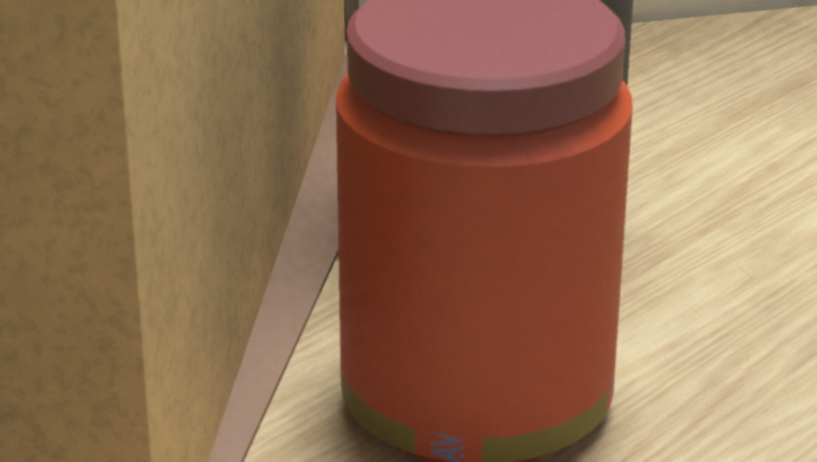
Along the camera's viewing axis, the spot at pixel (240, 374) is 538 millimeters out.
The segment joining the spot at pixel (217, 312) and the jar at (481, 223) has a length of 81 millimeters.
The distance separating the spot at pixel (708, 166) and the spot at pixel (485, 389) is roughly 191 millimeters.
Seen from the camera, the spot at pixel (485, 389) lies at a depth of 485 millimeters.
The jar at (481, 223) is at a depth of 462 millimeters.
